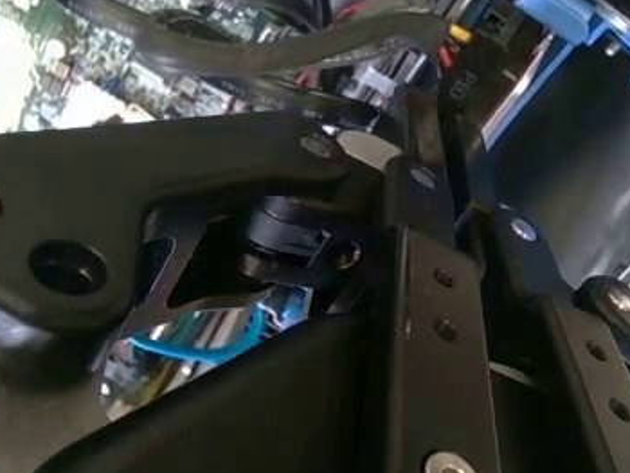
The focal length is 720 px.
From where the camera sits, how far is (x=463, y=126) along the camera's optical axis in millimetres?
151

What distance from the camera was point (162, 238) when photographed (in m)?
0.097

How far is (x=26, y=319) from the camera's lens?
71 mm

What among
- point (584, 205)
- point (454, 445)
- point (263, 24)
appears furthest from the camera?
point (263, 24)

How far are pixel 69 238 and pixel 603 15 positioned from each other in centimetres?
12.2

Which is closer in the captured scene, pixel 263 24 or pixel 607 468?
pixel 607 468

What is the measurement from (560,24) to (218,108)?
0.203 metres

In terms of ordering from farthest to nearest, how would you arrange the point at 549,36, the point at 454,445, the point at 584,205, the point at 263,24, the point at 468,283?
the point at 263,24 → the point at 584,205 → the point at 549,36 → the point at 468,283 → the point at 454,445

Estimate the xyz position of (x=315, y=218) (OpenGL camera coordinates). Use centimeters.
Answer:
(0.0, 0.3, -11.0)

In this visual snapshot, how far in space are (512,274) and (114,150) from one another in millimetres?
61

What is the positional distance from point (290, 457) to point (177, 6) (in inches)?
10.29

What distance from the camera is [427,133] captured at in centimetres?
13.6

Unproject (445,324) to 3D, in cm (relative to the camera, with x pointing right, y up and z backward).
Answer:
(1.6, -1.1, -8.7)

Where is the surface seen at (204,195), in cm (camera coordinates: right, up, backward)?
(-1.4, 0.6, -9.7)

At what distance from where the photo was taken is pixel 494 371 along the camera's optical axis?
0.308 feet

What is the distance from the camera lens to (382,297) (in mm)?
92

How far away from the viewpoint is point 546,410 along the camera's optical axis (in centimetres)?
8.8

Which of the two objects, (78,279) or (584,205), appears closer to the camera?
(78,279)

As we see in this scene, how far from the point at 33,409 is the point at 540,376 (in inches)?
2.32

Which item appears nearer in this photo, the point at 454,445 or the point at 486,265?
the point at 454,445

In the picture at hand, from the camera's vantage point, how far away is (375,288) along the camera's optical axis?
9.6 centimetres

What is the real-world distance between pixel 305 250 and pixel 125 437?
0.051 meters

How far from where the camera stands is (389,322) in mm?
85
